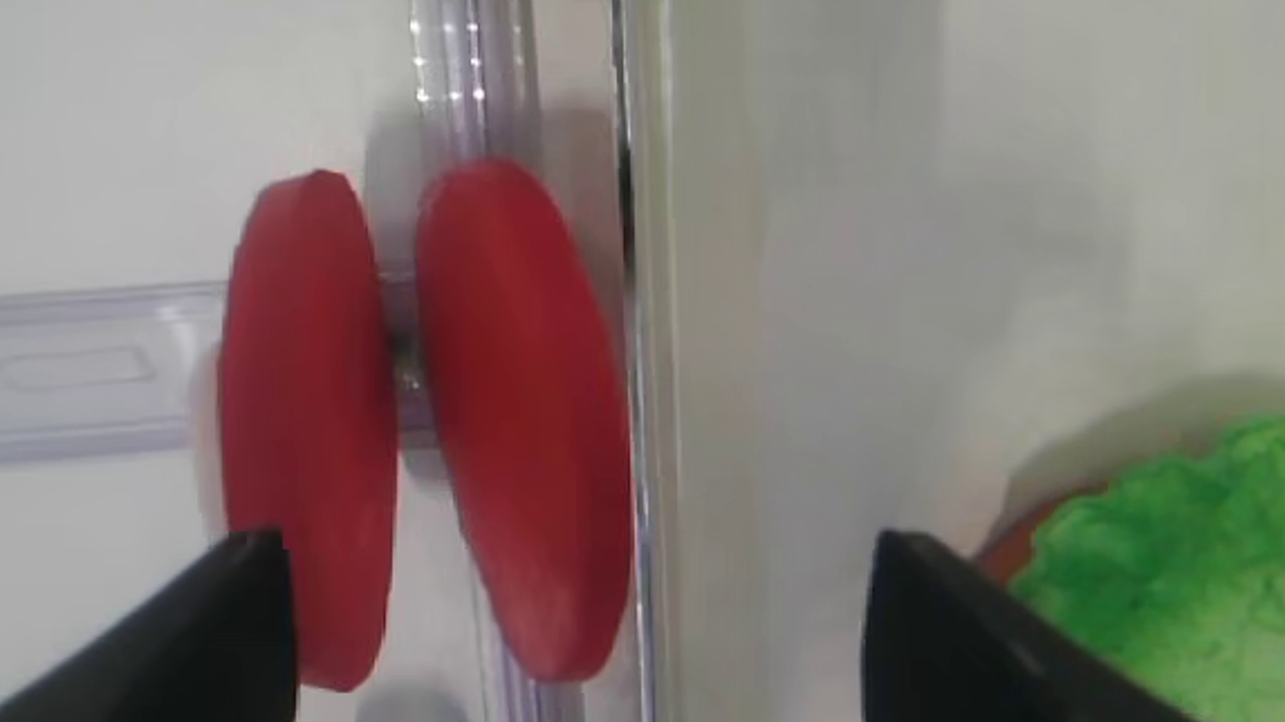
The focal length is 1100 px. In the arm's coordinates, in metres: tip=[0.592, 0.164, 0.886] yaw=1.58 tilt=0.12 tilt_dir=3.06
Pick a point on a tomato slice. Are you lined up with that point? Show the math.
Tomato slice: pixel (521, 371)
Going straight down, the gripper lands at: (576, 495)
Error right in the picture ~ -0.007 m
Error up in the picture ~ 0.014 m
Picture right, in the arm's axes = (cos(yaw), sin(yaw)) = (cos(1.58), sin(1.58)) = (-0.009, 1.000)
Picture up, in the arm's axes = (-sin(yaw), cos(yaw)) = (-1.000, -0.009)
Move = error right * picture right + error up * picture up = -0.007 * (-0.009, 1.000) + 0.014 * (-1.000, -0.009) = (-0.014, -0.007) m
Target = tip + move = (0.592, 0.164) + (-0.014, -0.007) = (0.578, 0.157) m
Length of the move = sqrt((-0.014)**2 + (-0.007)**2) = 0.016 m
Lined up (within 0.02 m)? 0.016 < 0.02, so yes
